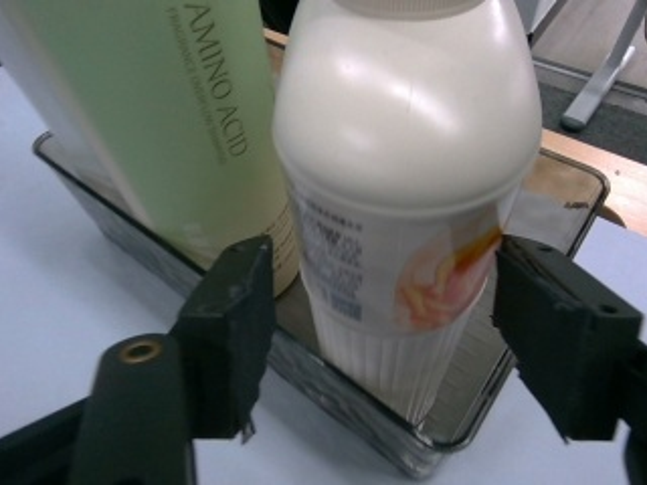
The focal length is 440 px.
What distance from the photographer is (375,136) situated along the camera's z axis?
73 millimetres

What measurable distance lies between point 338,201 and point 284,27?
149.2 centimetres

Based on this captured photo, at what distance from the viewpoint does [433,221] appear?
88 mm

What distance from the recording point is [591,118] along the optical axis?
1254 millimetres

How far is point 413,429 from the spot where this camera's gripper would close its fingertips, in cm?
6.3

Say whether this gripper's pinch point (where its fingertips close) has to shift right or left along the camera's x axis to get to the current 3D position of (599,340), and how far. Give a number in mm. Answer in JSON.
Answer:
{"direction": "right", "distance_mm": 29}

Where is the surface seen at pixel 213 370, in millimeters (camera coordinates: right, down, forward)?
(-18, 21, 73)

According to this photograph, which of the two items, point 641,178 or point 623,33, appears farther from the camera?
point 623,33

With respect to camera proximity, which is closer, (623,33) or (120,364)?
(120,364)

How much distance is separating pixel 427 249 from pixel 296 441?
15.7cm

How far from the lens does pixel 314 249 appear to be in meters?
0.096

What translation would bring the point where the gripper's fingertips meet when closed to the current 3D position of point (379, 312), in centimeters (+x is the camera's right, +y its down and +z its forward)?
(0.0, 1.2, 0.3)

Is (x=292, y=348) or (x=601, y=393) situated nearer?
(x=601, y=393)

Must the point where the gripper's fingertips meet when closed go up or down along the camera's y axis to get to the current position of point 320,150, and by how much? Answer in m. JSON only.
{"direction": "up", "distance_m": 0.022}

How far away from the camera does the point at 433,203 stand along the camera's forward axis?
0.275ft

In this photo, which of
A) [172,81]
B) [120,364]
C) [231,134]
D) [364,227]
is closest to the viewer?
[120,364]

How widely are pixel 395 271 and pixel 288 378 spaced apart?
14.5 cm

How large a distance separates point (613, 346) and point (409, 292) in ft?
0.153

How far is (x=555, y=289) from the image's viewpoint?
7.7 centimetres

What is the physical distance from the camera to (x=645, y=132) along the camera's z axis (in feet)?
3.949

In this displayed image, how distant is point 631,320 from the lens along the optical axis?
0.067 m

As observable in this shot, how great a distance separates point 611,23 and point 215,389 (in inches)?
79.12

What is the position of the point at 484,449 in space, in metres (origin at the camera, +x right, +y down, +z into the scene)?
(0.076, 0.098, 0.204)

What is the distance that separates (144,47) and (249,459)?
181 mm

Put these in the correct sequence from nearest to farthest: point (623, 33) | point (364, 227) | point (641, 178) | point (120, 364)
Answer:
point (120, 364) < point (364, 227) < point (641, 178) < point (623, 33)

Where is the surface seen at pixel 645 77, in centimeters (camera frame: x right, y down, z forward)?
(103.7, -53.0, 134.7)

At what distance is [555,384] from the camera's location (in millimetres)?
77
